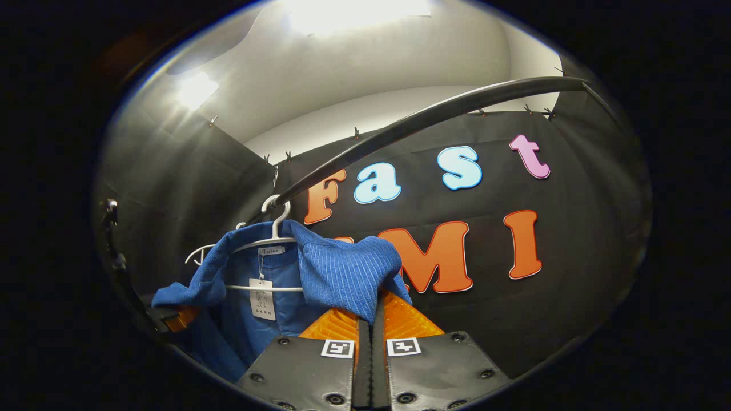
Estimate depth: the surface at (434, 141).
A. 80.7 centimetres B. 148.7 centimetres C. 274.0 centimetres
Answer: A
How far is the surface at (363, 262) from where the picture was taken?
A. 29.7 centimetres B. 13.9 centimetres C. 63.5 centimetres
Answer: B
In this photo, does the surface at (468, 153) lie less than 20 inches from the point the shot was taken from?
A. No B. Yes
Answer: A
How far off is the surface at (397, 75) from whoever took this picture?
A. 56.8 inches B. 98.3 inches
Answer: A
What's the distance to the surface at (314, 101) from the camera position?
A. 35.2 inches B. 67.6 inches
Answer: B
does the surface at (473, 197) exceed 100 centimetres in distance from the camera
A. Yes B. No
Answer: B
